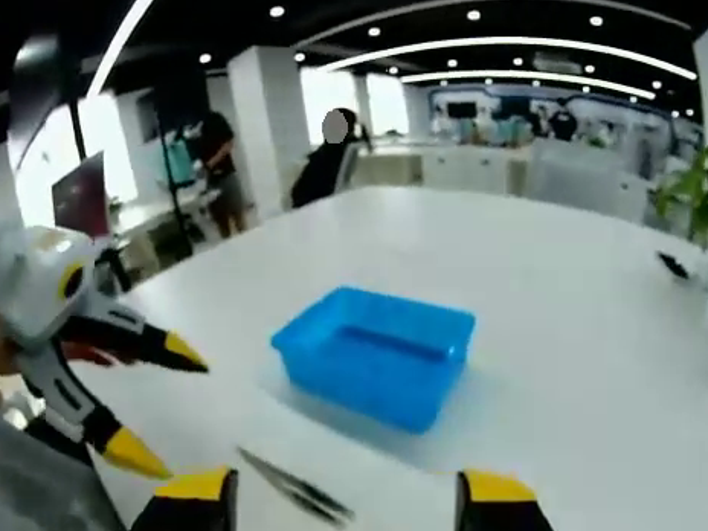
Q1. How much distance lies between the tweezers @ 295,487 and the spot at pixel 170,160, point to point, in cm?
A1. 190.7 cm

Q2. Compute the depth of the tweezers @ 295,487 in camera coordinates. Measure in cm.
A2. 20.4 cm

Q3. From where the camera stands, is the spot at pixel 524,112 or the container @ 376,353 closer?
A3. The container @ 376,353

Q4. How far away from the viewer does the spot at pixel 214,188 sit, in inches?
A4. 87.4 in

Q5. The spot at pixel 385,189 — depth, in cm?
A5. 120.7 cm

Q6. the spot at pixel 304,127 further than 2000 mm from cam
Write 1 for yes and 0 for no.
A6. 1

